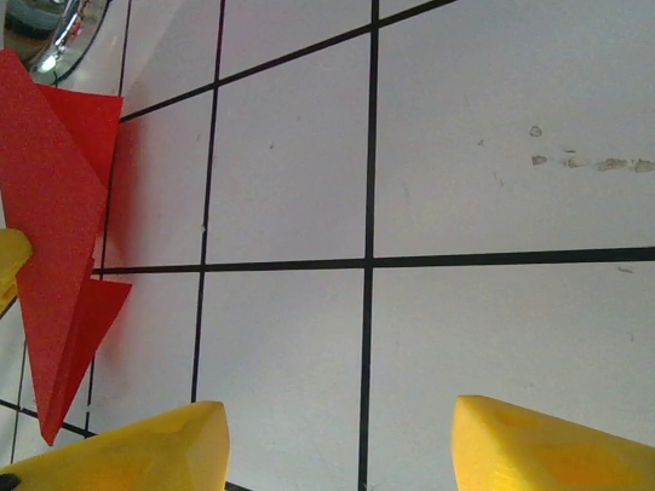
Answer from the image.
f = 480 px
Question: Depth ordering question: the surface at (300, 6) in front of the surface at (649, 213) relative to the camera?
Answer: No.

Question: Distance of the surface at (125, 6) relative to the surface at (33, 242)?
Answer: Approx. 185mm.

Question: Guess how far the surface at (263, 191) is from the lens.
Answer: Approx. 227mm.

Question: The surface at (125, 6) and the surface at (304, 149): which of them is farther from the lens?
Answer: The surface at (125, 6).

